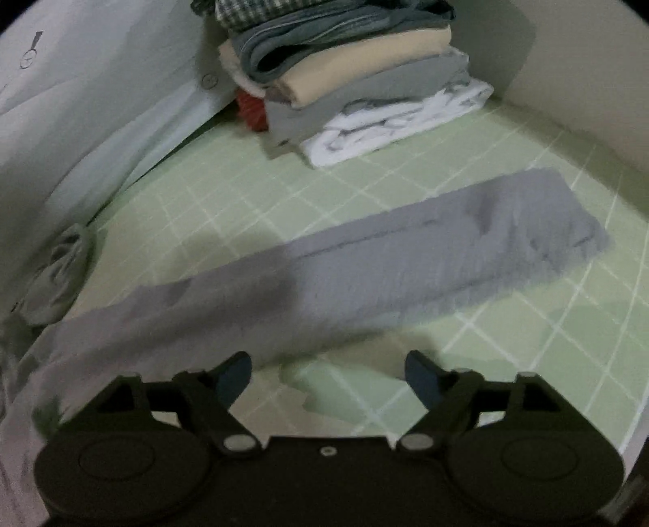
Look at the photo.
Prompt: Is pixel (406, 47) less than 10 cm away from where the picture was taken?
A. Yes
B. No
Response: B

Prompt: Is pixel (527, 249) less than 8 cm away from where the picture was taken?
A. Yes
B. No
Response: B

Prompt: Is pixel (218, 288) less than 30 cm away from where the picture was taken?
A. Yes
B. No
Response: A

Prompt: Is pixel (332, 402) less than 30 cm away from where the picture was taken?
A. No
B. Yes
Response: B

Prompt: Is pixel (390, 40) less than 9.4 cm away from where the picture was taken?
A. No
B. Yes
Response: A

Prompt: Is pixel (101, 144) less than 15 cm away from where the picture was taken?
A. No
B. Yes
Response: A

